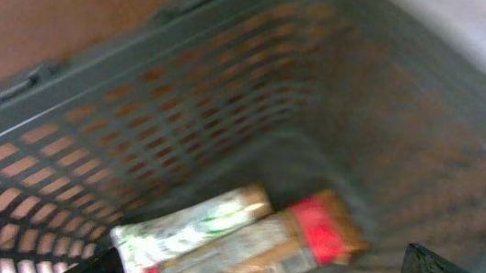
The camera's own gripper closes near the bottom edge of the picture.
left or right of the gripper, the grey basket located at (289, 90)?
right
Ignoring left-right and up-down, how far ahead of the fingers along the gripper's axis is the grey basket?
34 centimetres
